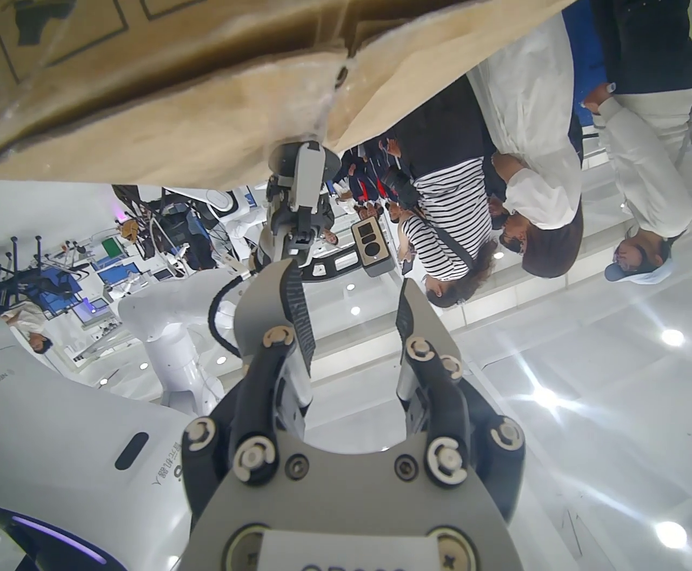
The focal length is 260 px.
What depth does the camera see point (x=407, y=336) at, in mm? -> 99
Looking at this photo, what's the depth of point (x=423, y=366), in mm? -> 83
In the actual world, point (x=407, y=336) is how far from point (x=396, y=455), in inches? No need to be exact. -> 2
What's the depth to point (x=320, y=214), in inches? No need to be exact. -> 9
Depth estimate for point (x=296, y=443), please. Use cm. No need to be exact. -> 6
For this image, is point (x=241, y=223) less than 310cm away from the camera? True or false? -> true
